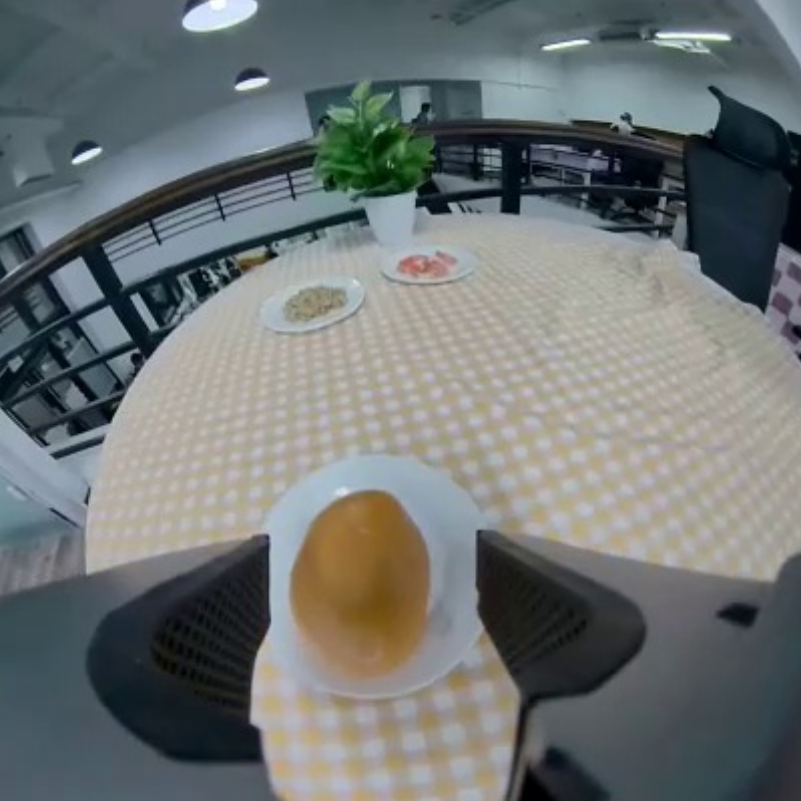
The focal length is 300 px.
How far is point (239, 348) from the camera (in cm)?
38.2
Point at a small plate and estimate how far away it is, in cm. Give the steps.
Position in the image: (274, 312)
Edges: (261, 320), (363, 290)
Span in the image = √((363 - 261)² + (320 - 290)²) = 106 px
Actual span ≈ 15.3 cm
Distance from the camera = focal length × actual span / span in the image = 300 × 15.3 / 106 = 43.3 cm
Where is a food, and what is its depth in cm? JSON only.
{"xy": [358, 583], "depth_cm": 12.3}
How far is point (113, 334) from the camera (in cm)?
494.6
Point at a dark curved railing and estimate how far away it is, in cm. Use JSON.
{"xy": [591, 177], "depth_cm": 297.9}
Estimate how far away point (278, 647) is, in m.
0.137
